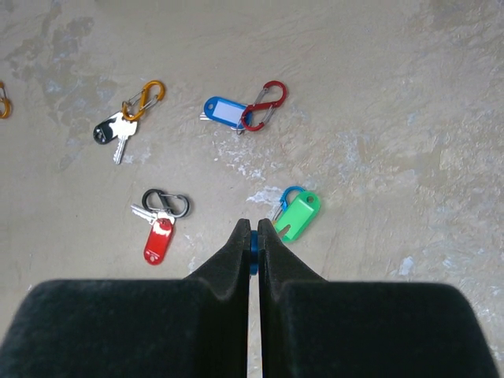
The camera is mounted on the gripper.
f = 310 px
Would pushing the blue key tag @ (223,110) toward the silver key @ (124,127) send it rightward in this image? no
When passing the silver key @ (124,127) over to the blue key tag @ (223,110), does the object travel rightward in the photo? yes
